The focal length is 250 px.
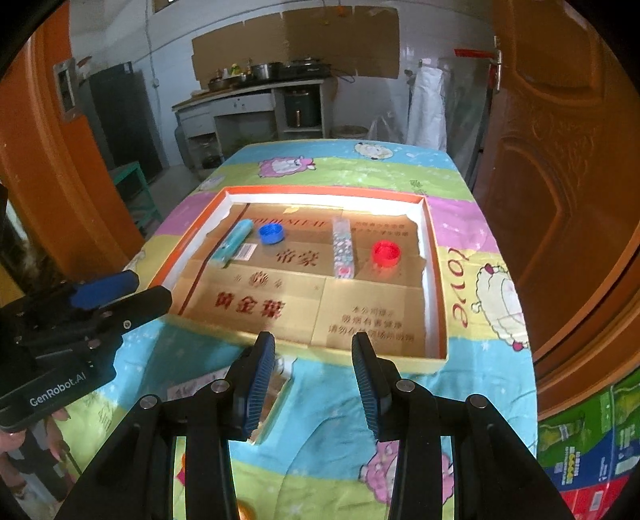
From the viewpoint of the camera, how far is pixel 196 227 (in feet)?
0.988

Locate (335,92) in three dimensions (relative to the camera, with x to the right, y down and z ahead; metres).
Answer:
(0.125, -1.300, 1.599)

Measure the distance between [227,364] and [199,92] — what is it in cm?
211.2

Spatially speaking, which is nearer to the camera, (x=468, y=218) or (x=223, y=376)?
(x=223, y=376)

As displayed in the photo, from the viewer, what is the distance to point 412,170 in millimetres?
439

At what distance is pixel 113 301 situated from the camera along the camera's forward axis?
138 mm

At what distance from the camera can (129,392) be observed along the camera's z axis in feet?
0.551

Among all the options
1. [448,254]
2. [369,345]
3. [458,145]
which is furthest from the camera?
[458,145]

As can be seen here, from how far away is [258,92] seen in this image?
1.357 meters

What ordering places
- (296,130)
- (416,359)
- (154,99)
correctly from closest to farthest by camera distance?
(416,359) → (296,130) → (154,99)

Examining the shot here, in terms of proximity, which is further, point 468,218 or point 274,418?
point 468,218

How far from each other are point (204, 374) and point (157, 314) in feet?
0.310

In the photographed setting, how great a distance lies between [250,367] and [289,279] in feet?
0.552

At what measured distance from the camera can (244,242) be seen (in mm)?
301

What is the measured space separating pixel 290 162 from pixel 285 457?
488 mm

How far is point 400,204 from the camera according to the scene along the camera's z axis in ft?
1.038

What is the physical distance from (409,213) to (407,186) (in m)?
0.097

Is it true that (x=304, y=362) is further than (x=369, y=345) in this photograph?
Yes

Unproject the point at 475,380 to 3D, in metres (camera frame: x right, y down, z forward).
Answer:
(0.138, 0.103, 0.167)

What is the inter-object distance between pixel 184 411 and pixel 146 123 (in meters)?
3.026

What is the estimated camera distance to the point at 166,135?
2119 millimetres

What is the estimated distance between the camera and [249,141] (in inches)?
71.38

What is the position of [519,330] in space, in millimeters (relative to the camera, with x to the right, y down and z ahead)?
(213, 71, 192)
